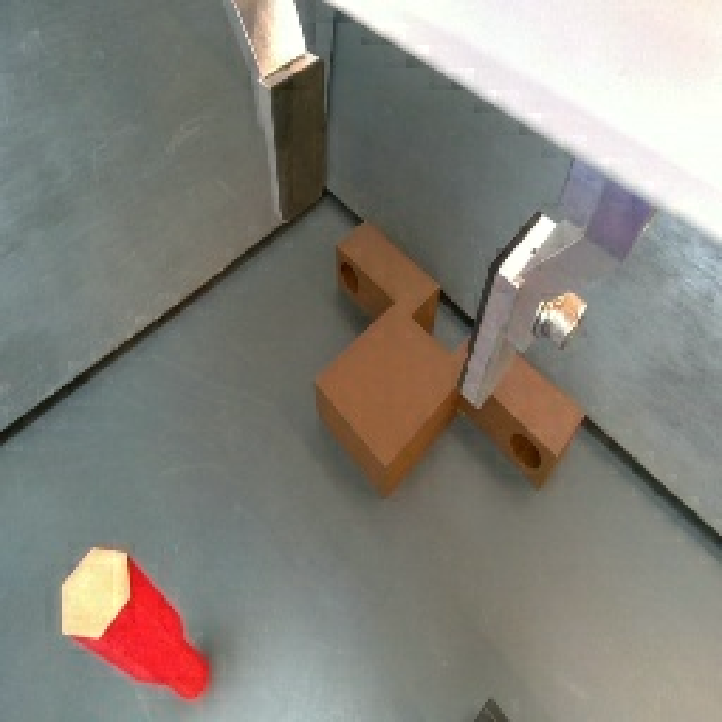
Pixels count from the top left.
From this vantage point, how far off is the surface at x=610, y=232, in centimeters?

approximately 9.2 cm

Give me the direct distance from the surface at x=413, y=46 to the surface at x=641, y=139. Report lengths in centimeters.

approximately 3.9 cm

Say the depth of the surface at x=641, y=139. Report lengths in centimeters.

approximately 6.0 cm

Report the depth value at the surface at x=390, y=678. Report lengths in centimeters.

approximately 21.4 cm

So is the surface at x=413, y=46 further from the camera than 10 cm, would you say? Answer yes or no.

no

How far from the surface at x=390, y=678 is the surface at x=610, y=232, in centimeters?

approximately 18.6 cm

